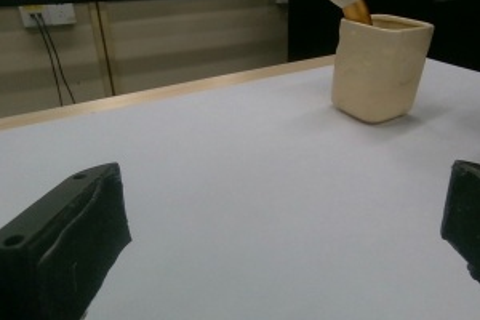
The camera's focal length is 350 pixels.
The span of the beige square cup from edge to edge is 9.8 cm.
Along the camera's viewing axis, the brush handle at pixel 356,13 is 38.4 cm out.
